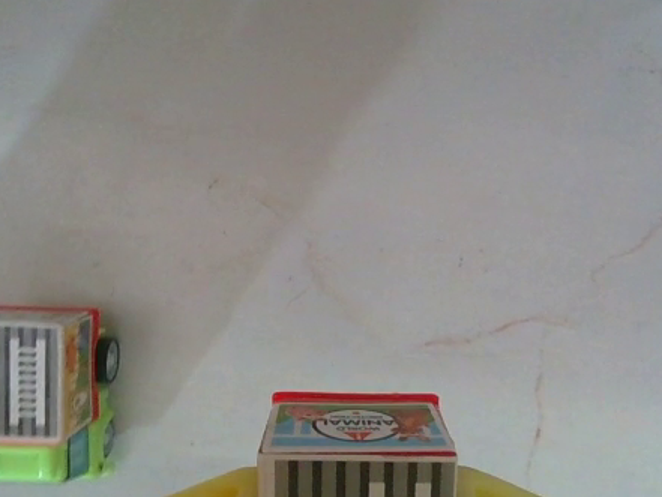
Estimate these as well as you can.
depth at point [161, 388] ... 0.172 m
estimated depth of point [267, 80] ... 0.174 m
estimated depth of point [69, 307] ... 0.172 m
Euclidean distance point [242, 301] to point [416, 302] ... 0.051 m
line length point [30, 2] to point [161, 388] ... 0.116 m
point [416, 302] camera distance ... 0.174 m
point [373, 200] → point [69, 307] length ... 0.093 m
